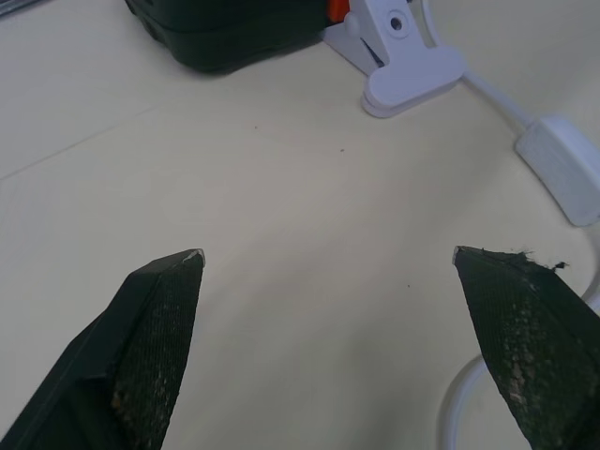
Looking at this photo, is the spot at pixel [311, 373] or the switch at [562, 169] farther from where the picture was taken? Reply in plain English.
From the camera's viewpoint, the farther of the spot at pixel [311, 373] and the switch at [562, 169] is the switch at [562, 169].
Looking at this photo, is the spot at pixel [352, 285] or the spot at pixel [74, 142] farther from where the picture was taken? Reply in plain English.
From the camera's viewpoint, the farther of the spot at pixel [352, 285] and the spot at pixel [74, 142] is the spot at pixel [74, 142].
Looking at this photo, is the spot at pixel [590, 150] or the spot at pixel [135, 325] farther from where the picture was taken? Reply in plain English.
From the camera's viewpoint, the farther of the spot at pixel [590, 150] and the spot at pixel [135, 325] is the spot at pixel [590, 150].
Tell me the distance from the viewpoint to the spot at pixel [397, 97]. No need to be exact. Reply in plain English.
The picture puts the spot at pixel [397, 97] at a depth of 23 cm.
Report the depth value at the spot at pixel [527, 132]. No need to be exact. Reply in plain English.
From the lens, the spot at pixel [527, 132] is about 21 cm away.
